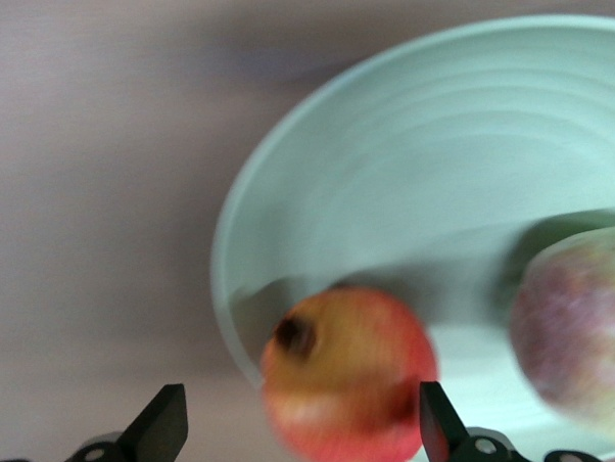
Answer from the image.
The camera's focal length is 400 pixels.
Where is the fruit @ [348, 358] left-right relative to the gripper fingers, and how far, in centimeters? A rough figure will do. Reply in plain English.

The arm's lateral step to align the jaws with the fruit @ [348, 358] is 2 centimeters to the right.

